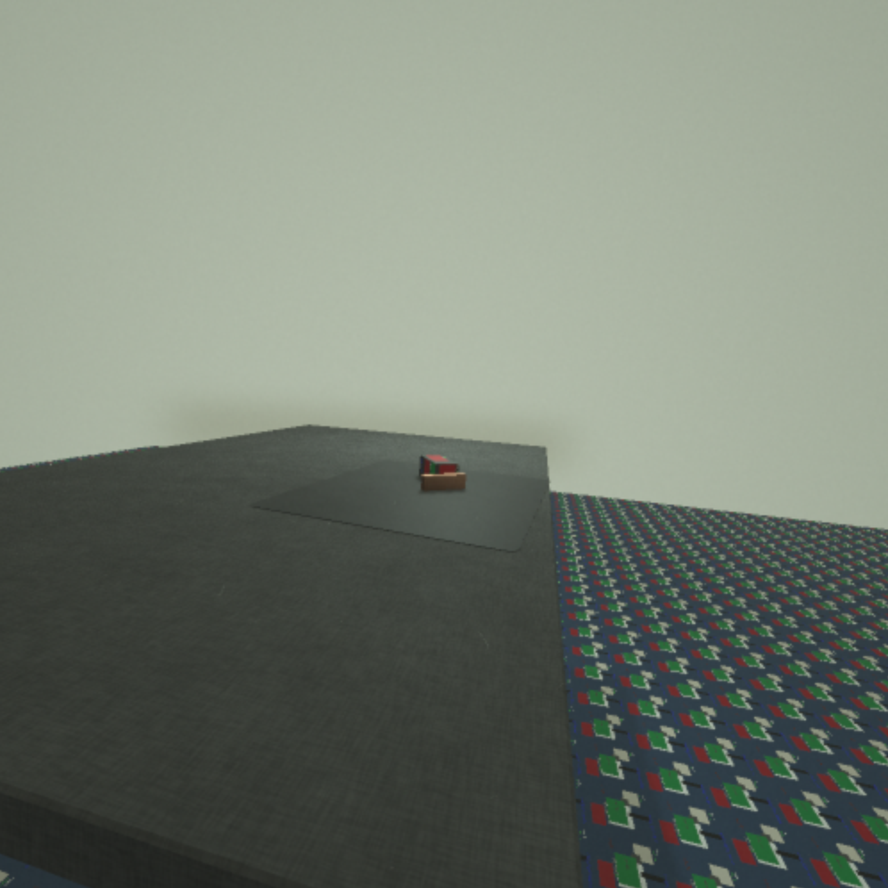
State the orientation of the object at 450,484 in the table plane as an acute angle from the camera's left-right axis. 32 deg
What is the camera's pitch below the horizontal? 7 deg
